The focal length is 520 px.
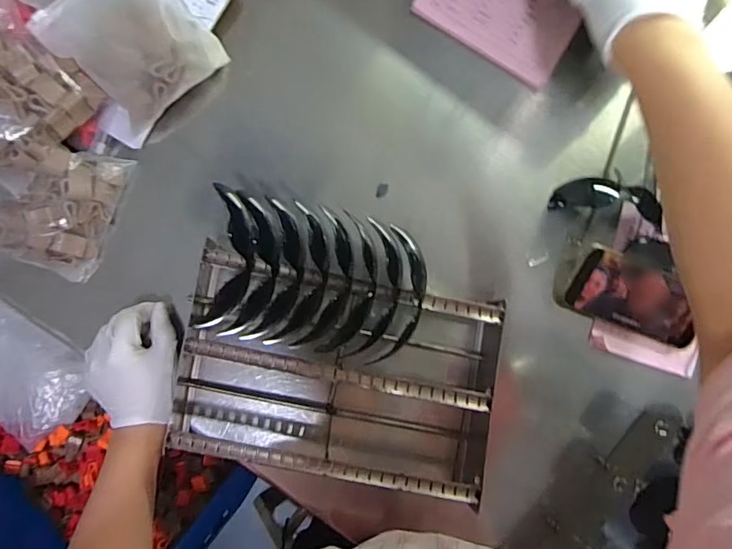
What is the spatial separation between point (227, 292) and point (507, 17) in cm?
44.6

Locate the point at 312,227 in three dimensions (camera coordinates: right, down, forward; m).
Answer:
(-0.051, -0.045, 0.495)

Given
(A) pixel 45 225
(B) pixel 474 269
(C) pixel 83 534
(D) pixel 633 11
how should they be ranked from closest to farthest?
(D) pixel 633 11
(C) pixel 83 534
(A) pixel 45 225
(B) pixel 474 269

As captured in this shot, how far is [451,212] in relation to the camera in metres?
0.774

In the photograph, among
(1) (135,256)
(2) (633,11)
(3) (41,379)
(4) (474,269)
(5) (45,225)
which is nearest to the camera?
(2) (633,11)

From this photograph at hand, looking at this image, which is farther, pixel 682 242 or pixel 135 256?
pixel 135 256

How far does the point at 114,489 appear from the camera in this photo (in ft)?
1.558

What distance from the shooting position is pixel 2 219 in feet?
1.682

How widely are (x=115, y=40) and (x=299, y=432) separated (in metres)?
0.430

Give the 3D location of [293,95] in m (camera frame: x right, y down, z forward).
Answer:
(-0.084, -0.205, 0.592)

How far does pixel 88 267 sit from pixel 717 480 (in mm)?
556

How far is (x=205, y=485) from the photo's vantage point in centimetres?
71.8

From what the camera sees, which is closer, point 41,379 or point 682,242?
point 682,242

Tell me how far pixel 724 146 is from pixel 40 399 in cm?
76.8

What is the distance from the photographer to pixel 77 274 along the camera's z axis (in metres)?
0.532

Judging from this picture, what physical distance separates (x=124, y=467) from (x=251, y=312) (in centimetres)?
18.5

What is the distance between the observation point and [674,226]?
34.6 cm

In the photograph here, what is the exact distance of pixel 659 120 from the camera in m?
0.359

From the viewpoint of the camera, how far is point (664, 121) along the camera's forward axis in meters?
0.353

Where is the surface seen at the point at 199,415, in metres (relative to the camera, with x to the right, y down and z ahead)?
(-0.173, 0.146, 0.535)

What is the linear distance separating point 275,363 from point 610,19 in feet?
1.342

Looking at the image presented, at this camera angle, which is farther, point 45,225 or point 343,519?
point 343,519

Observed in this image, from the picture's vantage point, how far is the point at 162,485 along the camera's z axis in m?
0.739
